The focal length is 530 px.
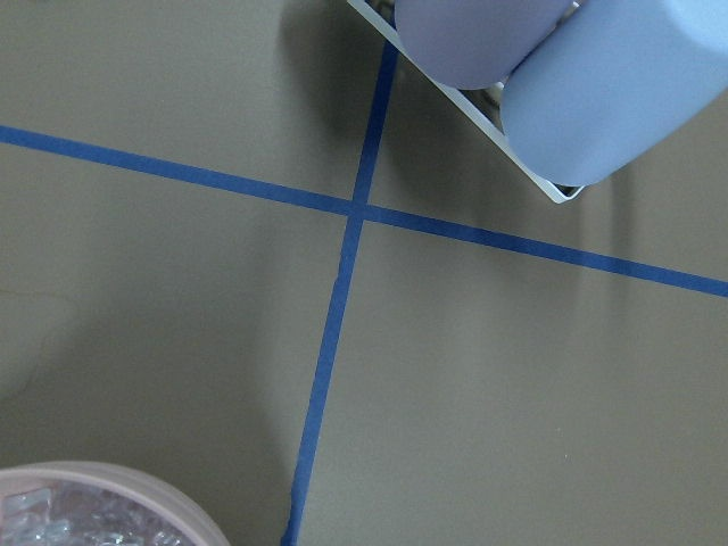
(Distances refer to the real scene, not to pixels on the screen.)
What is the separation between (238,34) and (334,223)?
0.442 feet

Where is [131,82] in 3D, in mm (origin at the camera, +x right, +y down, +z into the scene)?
(-146, -118, 327)

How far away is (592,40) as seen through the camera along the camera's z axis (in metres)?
0.218

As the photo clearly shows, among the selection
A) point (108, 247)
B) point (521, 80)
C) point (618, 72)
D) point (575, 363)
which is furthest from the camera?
point (575, 363)

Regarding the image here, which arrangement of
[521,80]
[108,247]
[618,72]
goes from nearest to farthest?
[618,72] < [521,80] < [108,247]

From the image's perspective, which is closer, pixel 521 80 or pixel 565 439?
pixel 521 80

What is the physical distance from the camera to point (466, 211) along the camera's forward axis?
1.120 feet

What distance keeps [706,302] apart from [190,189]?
13.64 inches

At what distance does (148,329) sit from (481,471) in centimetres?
22.7

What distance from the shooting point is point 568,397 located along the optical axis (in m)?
0.342

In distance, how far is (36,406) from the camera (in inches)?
12.39

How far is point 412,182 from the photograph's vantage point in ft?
1.112

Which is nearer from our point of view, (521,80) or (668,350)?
(521,80)

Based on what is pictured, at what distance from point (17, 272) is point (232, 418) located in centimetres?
15.7

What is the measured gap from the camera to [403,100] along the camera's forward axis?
0.341 meters

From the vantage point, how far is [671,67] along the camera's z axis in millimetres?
199

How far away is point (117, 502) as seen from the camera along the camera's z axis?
28.4cm

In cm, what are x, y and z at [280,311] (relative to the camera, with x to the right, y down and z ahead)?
(-5.3, 2.5, 32.9)

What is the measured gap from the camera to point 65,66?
32.4 centimetres

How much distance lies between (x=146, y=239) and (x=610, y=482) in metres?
0.334

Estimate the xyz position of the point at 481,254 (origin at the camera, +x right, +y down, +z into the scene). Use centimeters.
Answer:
(7.5, -1.1, 34.1)

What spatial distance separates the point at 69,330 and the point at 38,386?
0.038m

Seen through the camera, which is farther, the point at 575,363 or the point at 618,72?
the point at 575,363
